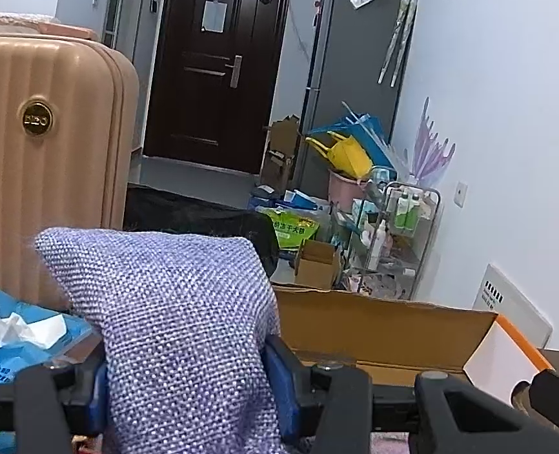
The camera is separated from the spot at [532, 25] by 1.30m.
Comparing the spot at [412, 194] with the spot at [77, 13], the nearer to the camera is the spot at [412, 194].
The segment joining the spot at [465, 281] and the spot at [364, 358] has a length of 1.30m.
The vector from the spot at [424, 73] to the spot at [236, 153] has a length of 2.59m.
